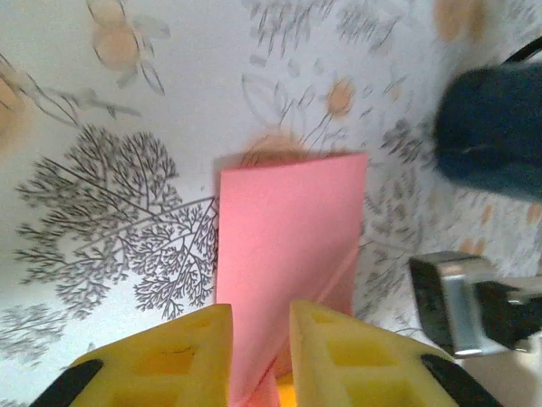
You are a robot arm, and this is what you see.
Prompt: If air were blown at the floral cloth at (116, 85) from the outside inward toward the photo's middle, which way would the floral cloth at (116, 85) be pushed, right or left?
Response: right

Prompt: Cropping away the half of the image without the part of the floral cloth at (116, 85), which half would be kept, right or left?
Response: left

